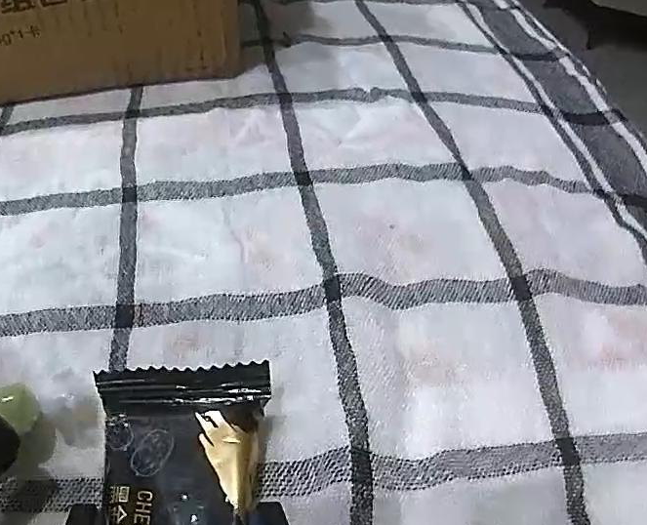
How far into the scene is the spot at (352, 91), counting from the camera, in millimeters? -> 247mm
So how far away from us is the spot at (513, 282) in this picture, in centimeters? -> 17.9cm
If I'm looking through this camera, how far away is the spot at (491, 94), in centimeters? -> 25.5cm
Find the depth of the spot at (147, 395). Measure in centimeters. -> 12.9cm
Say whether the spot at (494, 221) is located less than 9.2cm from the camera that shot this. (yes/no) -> No
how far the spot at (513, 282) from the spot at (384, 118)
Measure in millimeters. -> 89mm
